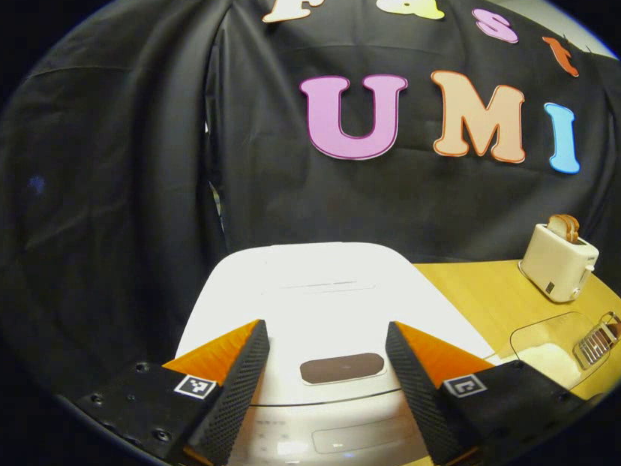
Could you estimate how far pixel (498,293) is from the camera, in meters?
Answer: around 0.418 meters
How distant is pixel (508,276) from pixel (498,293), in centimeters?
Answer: around 10.9 centimeters
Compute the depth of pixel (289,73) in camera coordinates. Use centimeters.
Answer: around 55.9 centimeters
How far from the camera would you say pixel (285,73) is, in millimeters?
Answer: around 560 millimeters
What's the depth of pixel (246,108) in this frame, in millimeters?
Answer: around 581 millimeters
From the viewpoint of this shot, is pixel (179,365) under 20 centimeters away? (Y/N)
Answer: Y
